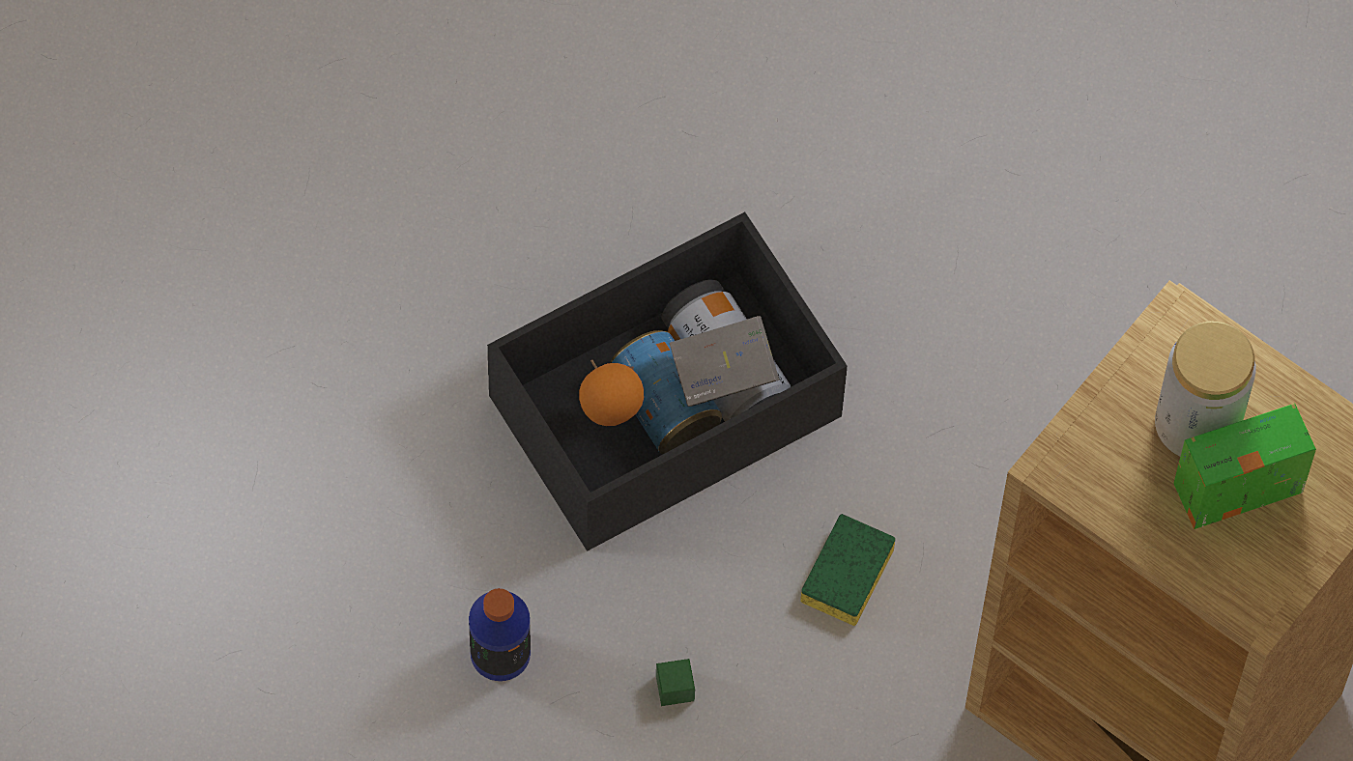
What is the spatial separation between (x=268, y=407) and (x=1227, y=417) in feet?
3.77

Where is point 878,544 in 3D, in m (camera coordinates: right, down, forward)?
(0.203, 0.164, 5.267)

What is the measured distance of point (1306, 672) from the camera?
492.0 cm

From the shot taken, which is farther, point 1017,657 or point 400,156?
point 400,156

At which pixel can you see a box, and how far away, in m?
(1244, 465), 4.613 m

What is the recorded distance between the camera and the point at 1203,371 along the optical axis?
460.2 centimetres

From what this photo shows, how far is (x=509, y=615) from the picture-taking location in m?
5.13

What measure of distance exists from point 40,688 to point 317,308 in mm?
497

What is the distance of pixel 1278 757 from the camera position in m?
5.12

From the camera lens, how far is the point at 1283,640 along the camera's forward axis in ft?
15.33

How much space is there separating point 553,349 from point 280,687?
0.44m

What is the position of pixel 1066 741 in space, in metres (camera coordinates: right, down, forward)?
(0.385, 0.357, 5.194)

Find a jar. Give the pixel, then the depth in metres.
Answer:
[1204,382], 4.597 metres

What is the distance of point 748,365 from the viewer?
523.9cm

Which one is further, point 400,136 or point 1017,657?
point 400,136

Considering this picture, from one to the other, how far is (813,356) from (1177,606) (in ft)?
2.00

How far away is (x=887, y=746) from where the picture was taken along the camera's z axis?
17.079 ft

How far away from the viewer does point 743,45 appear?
5543mm
